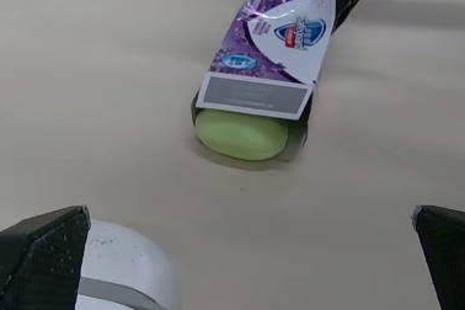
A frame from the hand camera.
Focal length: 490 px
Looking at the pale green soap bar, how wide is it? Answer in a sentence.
The span of the pale green soap bar from edge to edge is 2.4 centimeters.
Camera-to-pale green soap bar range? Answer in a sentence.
The distance from the camera to the pale green soap bar comes out to 25.6 centimeters.
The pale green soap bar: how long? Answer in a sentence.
The physical length of the pale green soap bar comes to roughly 4.9 centimeters.
